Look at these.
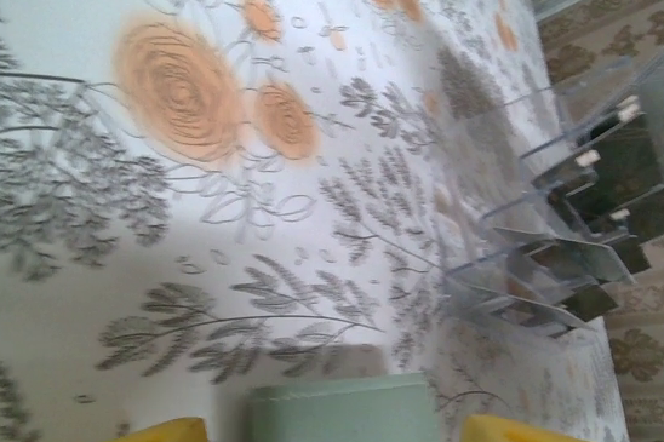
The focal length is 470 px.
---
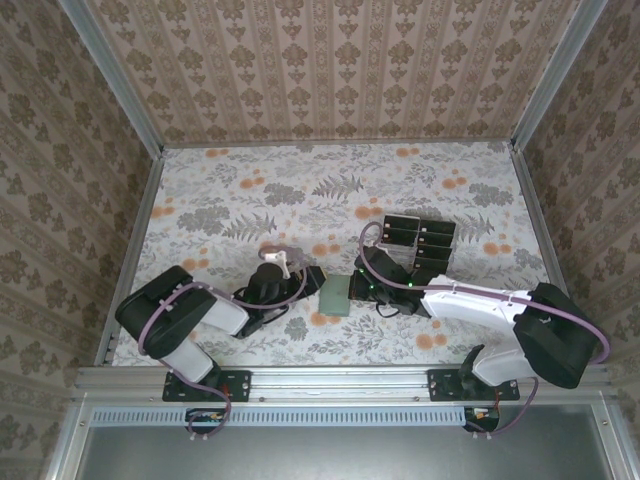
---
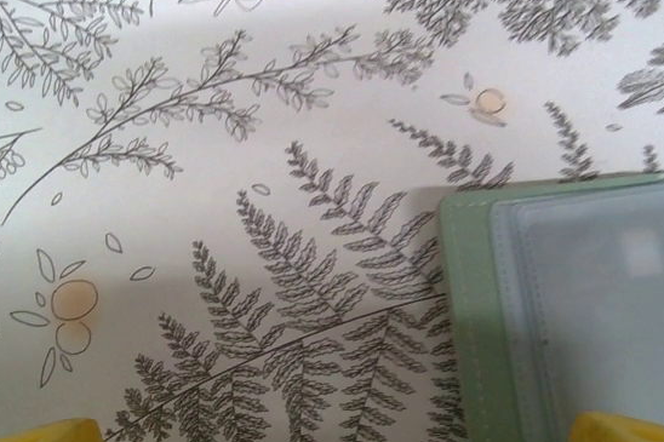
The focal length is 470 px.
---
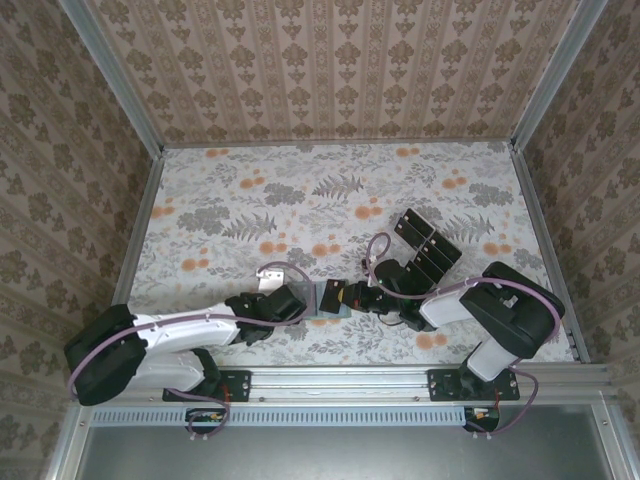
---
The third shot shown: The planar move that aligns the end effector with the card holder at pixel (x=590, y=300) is 6.0 centimeters right and 1.6 centimeters up.
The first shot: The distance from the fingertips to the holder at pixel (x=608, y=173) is 22.1 centimeters.
